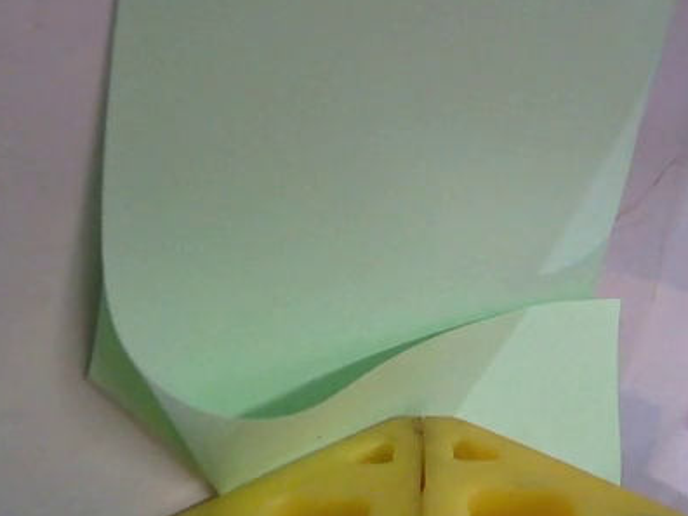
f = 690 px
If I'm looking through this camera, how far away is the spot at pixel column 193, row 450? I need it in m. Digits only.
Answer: 0.070
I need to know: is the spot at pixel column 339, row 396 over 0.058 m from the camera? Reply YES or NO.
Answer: YES
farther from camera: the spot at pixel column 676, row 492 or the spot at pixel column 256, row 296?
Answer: spot at pixel column 676, row 492
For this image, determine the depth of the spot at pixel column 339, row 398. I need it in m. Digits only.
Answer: 0.084
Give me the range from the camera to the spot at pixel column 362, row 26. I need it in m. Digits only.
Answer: 0.070
